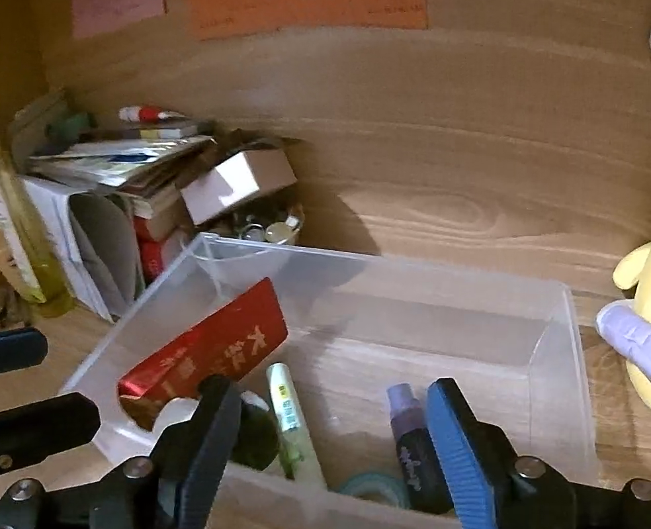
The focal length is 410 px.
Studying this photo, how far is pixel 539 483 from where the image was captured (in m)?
0.065

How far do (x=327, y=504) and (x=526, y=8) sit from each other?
0.318 meters

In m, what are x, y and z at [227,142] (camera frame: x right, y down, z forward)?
(-0.080, -0.101, 0.320)

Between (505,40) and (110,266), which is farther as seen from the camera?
(110,266)

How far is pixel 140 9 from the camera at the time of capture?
322 mm

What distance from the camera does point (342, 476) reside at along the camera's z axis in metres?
0.214

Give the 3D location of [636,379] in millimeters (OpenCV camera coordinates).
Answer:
(208, 74, 207)

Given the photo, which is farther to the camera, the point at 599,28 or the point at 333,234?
the point at 333,234

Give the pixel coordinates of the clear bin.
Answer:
(550,325)

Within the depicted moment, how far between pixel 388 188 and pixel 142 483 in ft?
1.028

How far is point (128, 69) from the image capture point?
0.366 metres

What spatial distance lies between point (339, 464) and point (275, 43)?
1.048 feet

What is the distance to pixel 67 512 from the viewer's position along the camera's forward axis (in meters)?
0.059

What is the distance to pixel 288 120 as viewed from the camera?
34.4 centimetres

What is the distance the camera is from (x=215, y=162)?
1.024 ft

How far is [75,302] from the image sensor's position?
0.368 m

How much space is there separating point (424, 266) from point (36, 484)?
22.9 cm
